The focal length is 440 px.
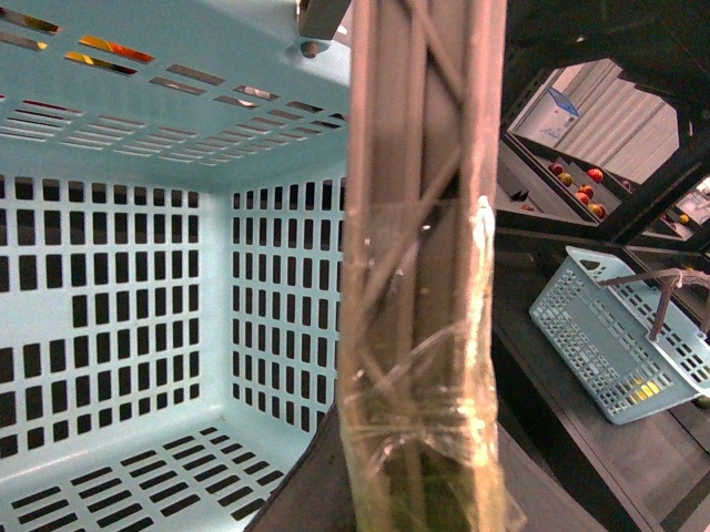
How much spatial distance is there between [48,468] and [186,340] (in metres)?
0.121

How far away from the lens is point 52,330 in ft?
0.947

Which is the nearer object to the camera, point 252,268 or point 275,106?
point 275,106

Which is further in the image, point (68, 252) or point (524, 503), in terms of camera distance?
point (68, 252)

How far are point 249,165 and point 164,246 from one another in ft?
0.316

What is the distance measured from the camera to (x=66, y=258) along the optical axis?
0.291 metres

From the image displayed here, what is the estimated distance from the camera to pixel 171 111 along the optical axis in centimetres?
20.8

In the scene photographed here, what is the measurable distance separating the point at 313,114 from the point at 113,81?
8.8 cm

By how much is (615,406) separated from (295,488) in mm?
1004

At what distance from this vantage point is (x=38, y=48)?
0.145 m

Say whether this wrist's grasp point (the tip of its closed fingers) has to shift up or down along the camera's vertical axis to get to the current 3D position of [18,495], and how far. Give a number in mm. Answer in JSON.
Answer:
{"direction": "down", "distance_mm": 112}

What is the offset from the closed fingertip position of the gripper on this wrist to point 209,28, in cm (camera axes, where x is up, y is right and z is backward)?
(9.6, -5.3, -3.3)

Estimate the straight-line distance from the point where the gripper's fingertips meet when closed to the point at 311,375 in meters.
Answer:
0.229

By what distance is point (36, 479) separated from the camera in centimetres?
28.2

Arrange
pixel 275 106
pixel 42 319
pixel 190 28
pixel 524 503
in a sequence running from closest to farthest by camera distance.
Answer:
pixel 524 503
pixel 190 28
pixel 275 106
pixel 42 319

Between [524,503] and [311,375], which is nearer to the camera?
[524,503]

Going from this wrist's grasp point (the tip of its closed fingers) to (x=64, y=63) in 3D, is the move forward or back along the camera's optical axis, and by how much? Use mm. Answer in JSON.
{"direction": "forward", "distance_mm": 58}

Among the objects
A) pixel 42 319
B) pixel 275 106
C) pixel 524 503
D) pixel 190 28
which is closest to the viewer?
pixel 524 503

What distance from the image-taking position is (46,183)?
0.930ft

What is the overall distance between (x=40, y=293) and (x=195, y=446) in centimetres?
15.6

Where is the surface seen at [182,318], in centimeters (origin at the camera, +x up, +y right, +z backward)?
(-3.7, -13.8, -35.4)

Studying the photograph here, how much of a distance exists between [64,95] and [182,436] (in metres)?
0.265

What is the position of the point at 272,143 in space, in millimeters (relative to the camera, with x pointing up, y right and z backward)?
(77, -49, -264)

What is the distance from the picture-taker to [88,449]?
31.4cm

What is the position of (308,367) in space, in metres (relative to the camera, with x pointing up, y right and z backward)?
(-0.069, -0.033, -0.322)

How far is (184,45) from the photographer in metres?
0.144

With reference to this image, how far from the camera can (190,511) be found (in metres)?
0.274
